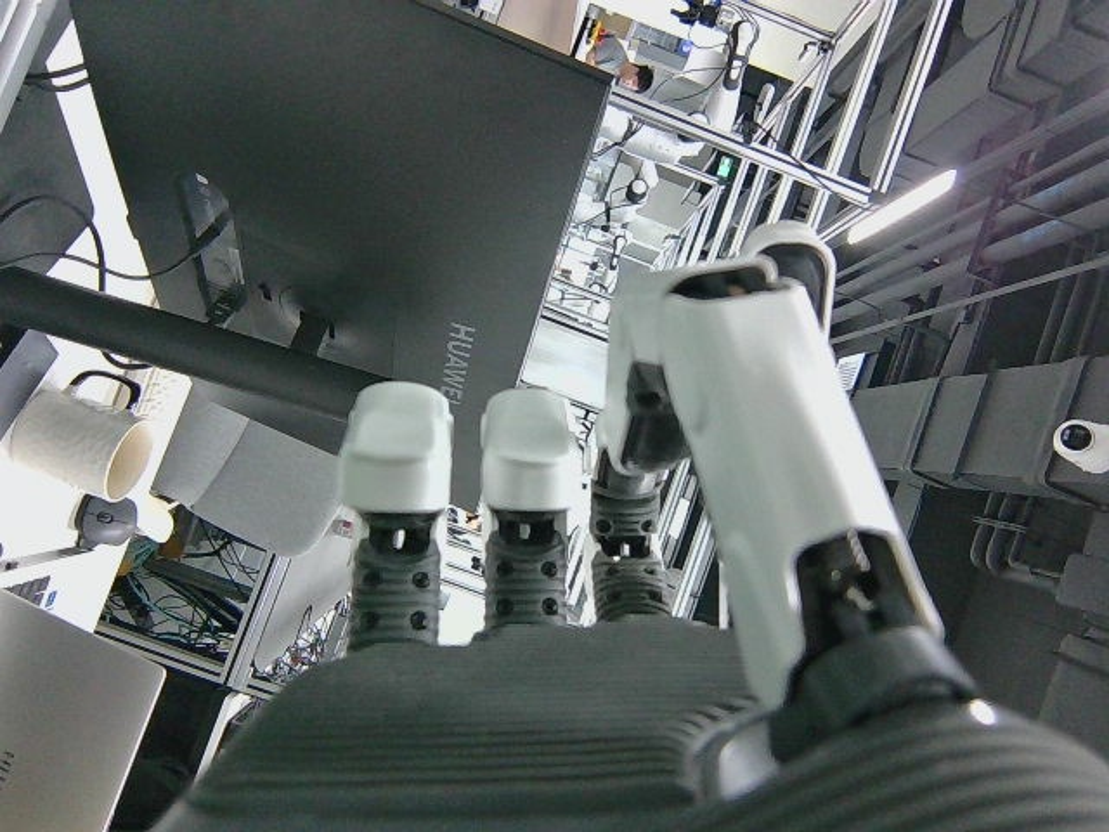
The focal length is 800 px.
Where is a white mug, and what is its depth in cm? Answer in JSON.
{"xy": [78, 442], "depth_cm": 72.4}
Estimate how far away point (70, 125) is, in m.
0.632
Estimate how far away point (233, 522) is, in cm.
158.8
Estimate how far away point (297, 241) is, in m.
0.557
